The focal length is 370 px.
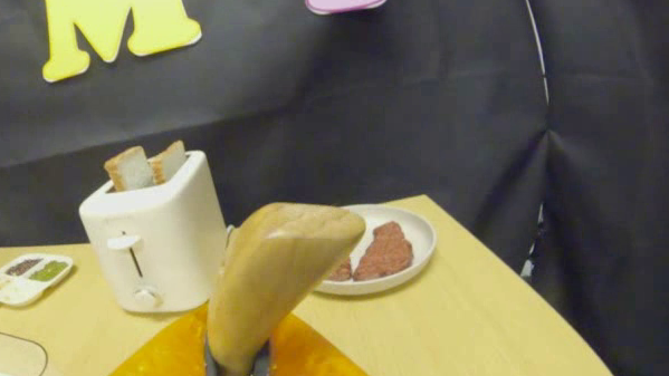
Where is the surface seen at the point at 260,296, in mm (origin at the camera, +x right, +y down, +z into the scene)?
(-18, 33, 89)

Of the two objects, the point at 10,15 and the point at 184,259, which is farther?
the point at 10,15

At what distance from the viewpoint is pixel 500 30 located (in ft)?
2.225

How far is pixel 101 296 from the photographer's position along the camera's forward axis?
388mm

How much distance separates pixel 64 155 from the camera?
1.866 ft

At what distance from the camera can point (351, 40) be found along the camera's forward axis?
63.4cm

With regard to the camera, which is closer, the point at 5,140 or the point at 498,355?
the point at 498,355

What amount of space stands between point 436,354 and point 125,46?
29.37 inches

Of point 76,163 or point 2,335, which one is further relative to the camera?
point 76,163

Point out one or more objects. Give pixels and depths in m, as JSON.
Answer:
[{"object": "wooden spoon", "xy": [275, 276], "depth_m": 0.088}]

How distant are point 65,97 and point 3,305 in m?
0.480

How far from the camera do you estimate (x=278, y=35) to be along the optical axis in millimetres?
603

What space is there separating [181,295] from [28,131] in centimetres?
56.1

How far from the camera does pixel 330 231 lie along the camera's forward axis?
0.091 m

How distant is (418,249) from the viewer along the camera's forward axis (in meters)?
0.451

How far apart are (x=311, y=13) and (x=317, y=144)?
0.937 feet

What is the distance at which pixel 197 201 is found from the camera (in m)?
0.398

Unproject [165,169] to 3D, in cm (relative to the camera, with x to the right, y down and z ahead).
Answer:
(-20.0, -2.5, 39.2)
